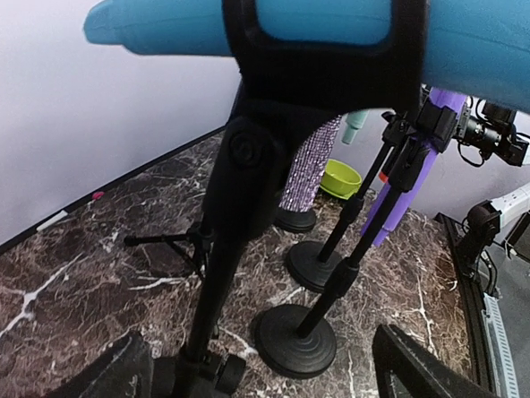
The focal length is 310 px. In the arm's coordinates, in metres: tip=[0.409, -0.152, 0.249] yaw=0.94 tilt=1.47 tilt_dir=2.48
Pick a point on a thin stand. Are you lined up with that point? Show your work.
Thin stand: at (311, 259)
Spot straight below the gripper: (264, 347)
Offset right in the picture ~ 0.150 m
Offset up in the picture ~ 0.303 m
Picture right, in the arm's axes = (cos(yaw), sin(yaw)) = (cos(0.94), sin(0.94)) = (0.590, 0.808)
Picture up, in the arm's axes = (-sin(yaw), cos(yaw)) = (-0.808, 0.590)
Move = offset right * picture right + offset up * picture up = 0.150 * (0.590, 0.808) + 0.303 * (-0.808, 0.590) = (-0.156, 0.300) m
New position = tip + move = (0.409, -0.152) + (-0.156, 0.300) = (0.253, 0.148) m
Distance to move = sqrt((-0.156)**2 + 0.300**2) = 0.338 m
Lined up (within 0.02 m)? 0.338 >= 0.02, so no
